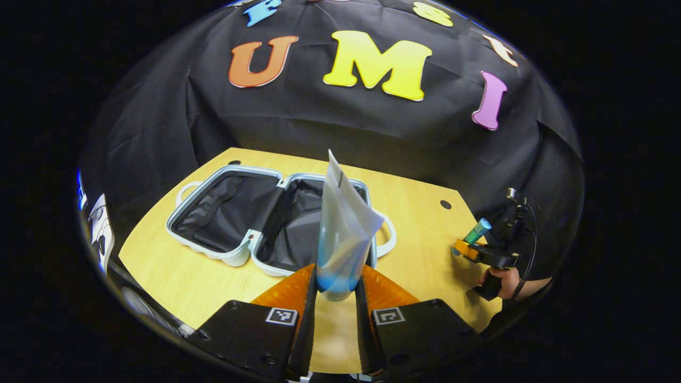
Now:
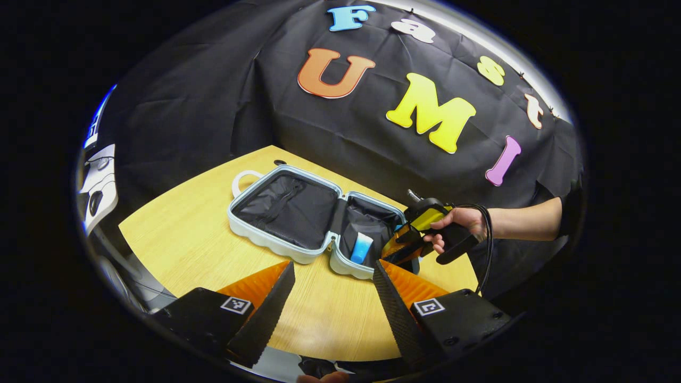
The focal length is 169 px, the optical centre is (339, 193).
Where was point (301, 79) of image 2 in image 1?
[232, 77]
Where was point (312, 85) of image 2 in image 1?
[243, 79]
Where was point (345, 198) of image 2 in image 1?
[283, 184]
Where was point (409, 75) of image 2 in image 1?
[335, 34]
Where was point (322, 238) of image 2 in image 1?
[243, 238]
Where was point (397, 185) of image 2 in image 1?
[363, 152]
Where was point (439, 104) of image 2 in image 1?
[381, 52]
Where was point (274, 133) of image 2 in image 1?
[229, 135]
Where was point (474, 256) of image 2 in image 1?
[491, 218]
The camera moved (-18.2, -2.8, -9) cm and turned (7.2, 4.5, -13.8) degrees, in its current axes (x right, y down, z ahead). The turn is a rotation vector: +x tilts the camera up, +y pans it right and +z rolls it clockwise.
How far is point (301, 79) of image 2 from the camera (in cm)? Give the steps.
Match in image 1: (232, 77)
Lens distortion: too large to triangulate
Depth ~ 57.1 cm
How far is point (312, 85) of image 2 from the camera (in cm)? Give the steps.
Match in image 1: (243, 79)
Lens distortion: too large to triangulate
Depth ~ 58.3 cm
